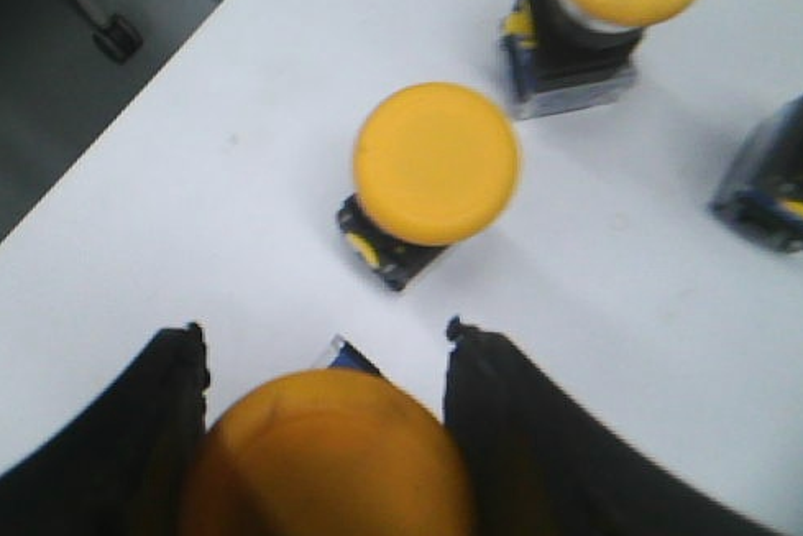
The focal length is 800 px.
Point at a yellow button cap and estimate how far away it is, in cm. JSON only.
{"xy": [329, 499], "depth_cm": 9.8}
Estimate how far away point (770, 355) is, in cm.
24.3
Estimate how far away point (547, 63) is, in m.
0.231
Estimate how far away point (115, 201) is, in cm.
25.8
